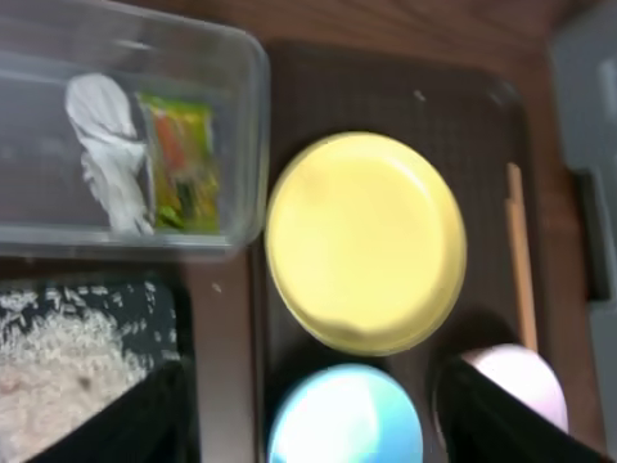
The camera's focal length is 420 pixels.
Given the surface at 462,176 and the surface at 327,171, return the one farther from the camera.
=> surface at 462,176
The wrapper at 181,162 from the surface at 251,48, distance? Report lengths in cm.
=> 9.4
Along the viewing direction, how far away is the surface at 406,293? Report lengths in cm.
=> 37.5
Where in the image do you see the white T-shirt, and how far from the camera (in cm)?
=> white T-shirt not visible
